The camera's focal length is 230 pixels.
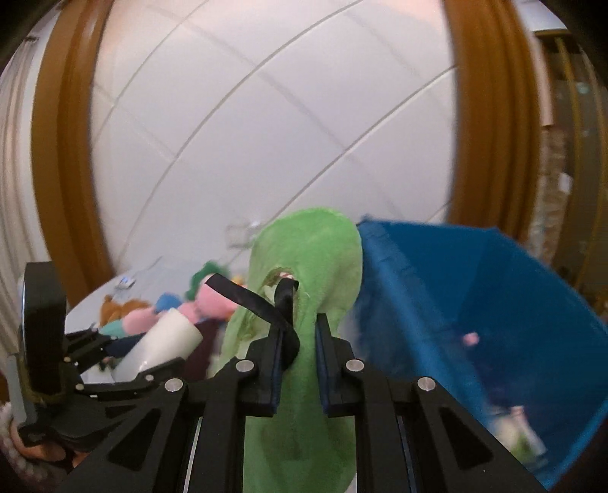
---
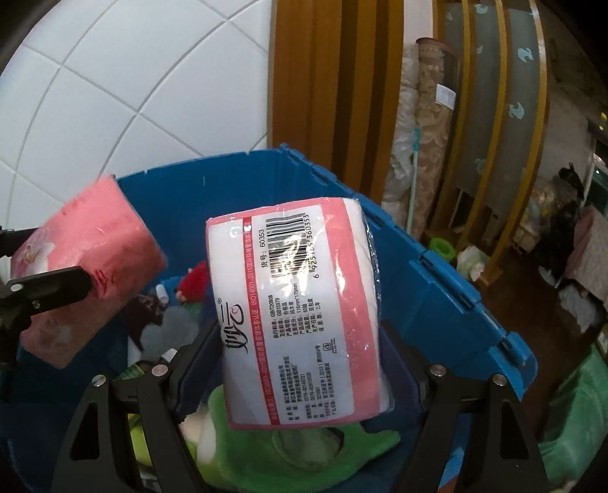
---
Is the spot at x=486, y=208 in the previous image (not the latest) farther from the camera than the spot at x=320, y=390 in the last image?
Yes
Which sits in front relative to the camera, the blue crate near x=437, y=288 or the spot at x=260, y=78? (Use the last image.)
blue crate near x=437, y=288
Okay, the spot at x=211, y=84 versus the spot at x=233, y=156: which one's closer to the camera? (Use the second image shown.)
spot at x=233, y=156
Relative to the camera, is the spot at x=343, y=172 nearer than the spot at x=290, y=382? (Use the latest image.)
No
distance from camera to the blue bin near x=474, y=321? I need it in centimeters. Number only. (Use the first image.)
51.5
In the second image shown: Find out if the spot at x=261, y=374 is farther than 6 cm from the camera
Yes
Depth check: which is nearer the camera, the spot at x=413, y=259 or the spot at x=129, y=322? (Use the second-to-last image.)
spot at x=129, y=322
